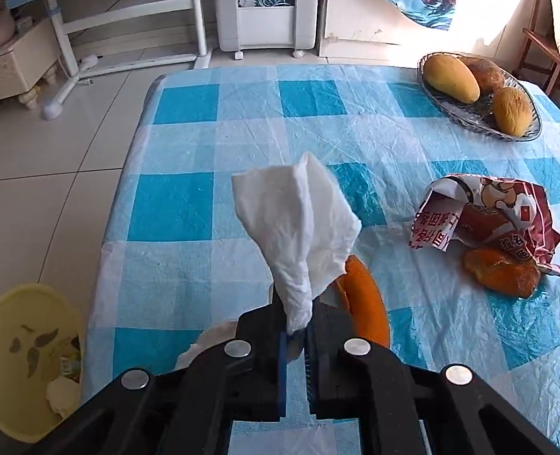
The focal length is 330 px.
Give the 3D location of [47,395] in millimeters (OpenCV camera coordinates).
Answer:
(-398, 299, 412)

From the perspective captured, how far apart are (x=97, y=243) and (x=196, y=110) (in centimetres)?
57.1

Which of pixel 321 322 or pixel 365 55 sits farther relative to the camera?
pixel 365 55

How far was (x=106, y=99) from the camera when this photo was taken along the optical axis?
102.8 centimetres

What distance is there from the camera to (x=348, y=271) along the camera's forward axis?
0.571 ft

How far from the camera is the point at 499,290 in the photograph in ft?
0.56

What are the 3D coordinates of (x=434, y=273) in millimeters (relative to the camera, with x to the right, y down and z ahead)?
(94, 29, 187)

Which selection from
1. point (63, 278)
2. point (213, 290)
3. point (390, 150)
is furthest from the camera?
point (63, 278)

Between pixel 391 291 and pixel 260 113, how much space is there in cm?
17.8

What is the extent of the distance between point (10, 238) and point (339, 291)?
929 mm

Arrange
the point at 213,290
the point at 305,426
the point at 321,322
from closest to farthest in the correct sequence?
the point at 321,322 → the point at 305,426 → the point at 213,290

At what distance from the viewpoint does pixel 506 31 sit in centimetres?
97.8

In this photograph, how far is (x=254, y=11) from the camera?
969 mm

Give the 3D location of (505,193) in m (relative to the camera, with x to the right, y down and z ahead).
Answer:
(0.112, -0.015, 0.137)

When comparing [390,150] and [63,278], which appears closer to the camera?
[390,150]

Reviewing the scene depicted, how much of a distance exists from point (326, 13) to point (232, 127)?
101.9cm

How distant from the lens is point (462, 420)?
0.05m

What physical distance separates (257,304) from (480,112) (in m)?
0.29

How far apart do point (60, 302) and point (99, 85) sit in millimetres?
1046

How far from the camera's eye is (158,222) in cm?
20.4

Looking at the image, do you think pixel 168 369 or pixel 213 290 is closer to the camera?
pixel 168 369

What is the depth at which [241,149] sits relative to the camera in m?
0.24

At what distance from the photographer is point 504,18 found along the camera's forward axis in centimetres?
92.6
